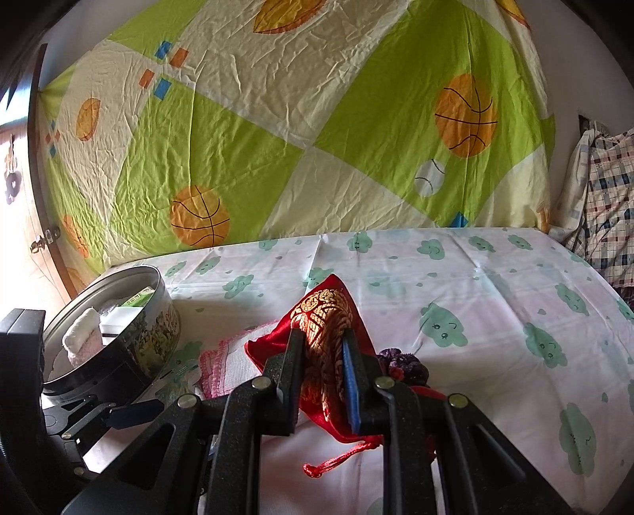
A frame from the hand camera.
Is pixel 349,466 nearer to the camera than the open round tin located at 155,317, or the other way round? pixel 349,466
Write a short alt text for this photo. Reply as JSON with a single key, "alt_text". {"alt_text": "A black gripper holding a red and gold fabric item above a bed with a cloud-print sheet"}
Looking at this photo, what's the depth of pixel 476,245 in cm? about 33.8 centimetres
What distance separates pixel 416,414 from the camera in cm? about 6.0 centimetres
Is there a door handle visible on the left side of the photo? Yes, there is.
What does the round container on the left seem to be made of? Metal, it seems.
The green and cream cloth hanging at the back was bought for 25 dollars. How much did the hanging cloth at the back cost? The hanging cloth cost 25 dollars.
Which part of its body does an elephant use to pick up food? An elephant uses its trunk to pick up food.
